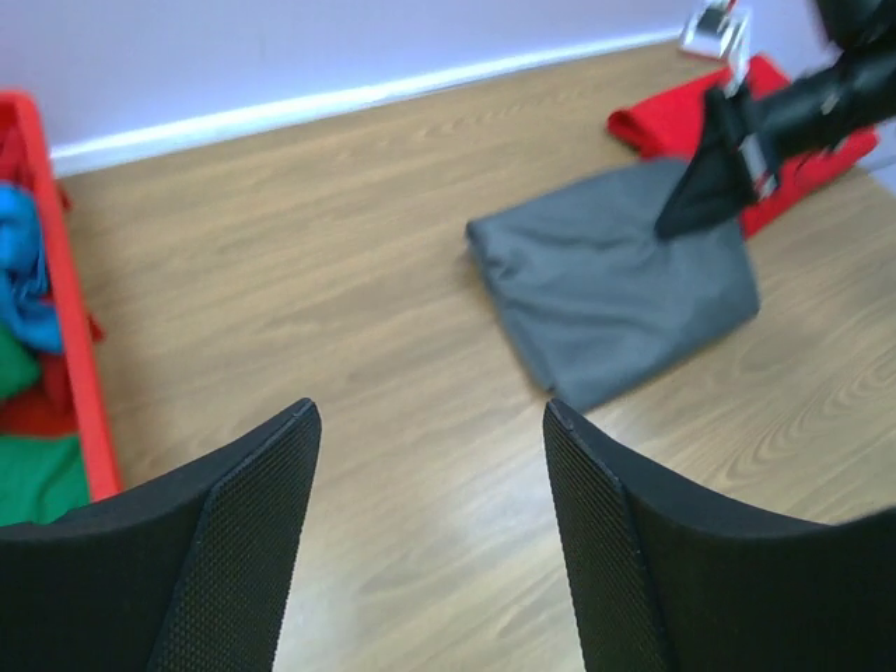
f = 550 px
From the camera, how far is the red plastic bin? About 15.2 in.
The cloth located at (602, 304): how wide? About 8.6 in.
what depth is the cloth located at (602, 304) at About 18.6 in.
